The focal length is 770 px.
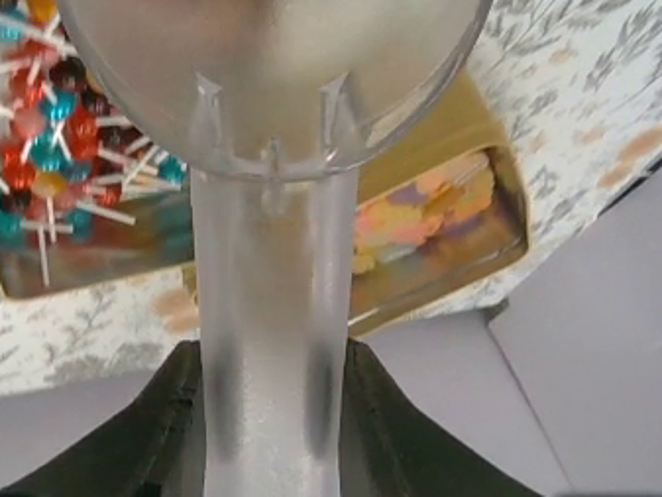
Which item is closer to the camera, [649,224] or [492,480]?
[492,480]

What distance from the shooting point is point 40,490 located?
76 millimetres

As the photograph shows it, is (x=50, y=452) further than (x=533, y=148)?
Yes

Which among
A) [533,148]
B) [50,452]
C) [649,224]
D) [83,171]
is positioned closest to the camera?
[83,171]

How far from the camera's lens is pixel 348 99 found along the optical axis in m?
0.10

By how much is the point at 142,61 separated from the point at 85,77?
22.0 cm

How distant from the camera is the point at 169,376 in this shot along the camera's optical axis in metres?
0.12

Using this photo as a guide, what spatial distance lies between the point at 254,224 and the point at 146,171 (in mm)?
255

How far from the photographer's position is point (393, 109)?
101 millimetres

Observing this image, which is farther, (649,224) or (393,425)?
(649,224)

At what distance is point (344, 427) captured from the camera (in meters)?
0.12

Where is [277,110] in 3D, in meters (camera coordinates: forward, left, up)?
(0.099, 0.007, 0.018)

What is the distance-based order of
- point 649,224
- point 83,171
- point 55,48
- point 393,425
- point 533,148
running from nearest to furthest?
point 393,425, point 55,48, point 83,171, point 533,148, point 649,224

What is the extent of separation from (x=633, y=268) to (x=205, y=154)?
2.149ft

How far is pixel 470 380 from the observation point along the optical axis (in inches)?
31.23

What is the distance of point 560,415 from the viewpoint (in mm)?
772

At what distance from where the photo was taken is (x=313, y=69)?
0.316 ft

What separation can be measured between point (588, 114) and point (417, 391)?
34.8cm

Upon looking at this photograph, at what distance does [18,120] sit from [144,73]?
0.757ft

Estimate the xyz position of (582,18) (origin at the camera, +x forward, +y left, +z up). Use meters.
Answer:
(0.411, -0.131, 0.120)

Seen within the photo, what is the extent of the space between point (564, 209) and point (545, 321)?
17.9 cm

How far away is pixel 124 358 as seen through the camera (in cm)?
57.8

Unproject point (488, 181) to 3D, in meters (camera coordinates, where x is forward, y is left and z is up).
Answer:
(0.508, -0.101, 0.043)
